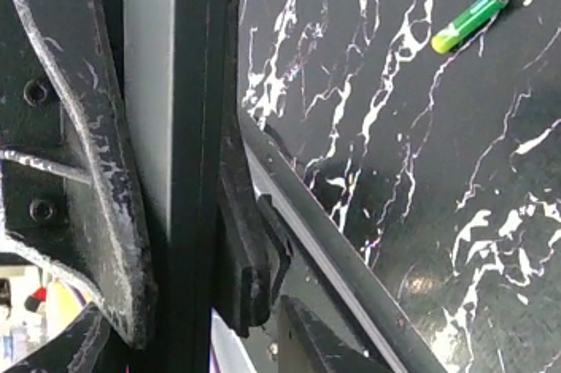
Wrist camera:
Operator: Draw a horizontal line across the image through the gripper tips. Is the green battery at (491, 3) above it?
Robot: yes
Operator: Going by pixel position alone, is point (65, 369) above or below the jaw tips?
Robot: below
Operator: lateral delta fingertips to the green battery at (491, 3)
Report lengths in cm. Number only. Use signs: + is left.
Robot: -13.1
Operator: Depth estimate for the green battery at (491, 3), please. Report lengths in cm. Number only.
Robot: 29.4
